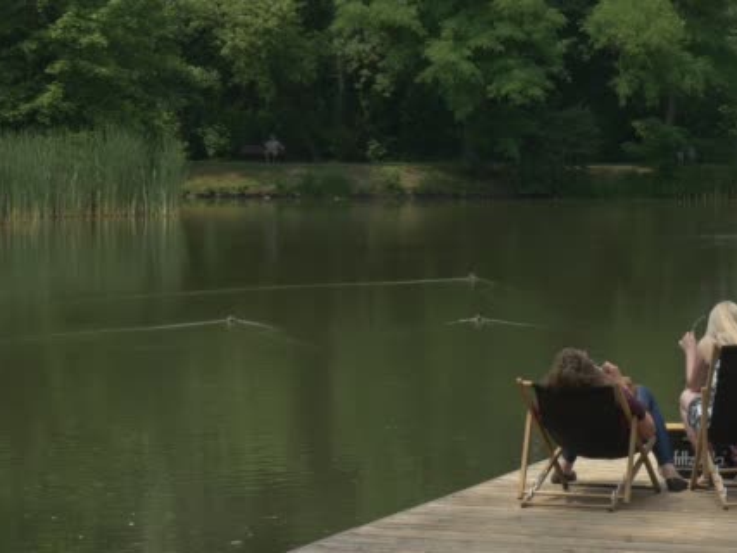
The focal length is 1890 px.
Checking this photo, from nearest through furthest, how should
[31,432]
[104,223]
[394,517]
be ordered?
[394,517] < [31,432] < [104,223]

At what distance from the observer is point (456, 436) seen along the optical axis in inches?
531

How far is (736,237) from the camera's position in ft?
121

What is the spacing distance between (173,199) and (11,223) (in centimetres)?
471

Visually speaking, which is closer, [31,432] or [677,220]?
[31,432]

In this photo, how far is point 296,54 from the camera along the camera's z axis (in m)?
56.6

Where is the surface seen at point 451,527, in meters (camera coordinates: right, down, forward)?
(0.39, 1.17, 8.81)

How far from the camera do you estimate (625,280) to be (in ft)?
89.8

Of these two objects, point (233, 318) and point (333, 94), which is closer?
point (233, 318)

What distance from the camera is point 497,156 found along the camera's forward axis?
2344 inches

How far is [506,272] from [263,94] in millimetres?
29449

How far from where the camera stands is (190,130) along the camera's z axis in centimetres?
5866

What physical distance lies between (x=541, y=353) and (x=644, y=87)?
37904 millimetres

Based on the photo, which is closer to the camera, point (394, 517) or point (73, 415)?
point (394, 517)

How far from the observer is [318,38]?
58.6m

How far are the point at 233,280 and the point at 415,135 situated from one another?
35.0 metres

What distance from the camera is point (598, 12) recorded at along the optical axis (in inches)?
2174

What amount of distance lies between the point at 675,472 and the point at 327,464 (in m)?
3.29

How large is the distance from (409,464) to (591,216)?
111ft

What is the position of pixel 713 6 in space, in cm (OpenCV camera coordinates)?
(1058, -828, 5793)

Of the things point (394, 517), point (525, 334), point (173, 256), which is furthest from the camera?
point (173, 256)

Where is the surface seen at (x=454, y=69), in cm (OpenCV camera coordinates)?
(248, -592, 5425)

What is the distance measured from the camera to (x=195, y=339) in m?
20.0
